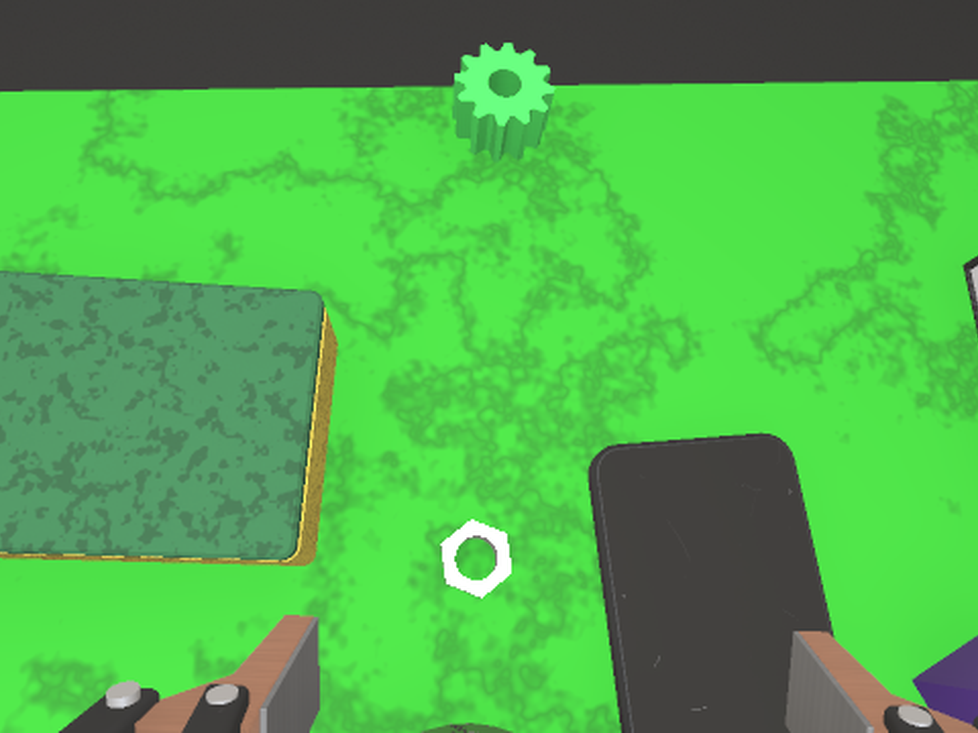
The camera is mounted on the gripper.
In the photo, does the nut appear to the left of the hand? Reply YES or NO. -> YES
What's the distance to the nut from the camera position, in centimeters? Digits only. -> 20.9
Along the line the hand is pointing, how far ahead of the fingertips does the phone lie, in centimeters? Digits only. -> 7.3
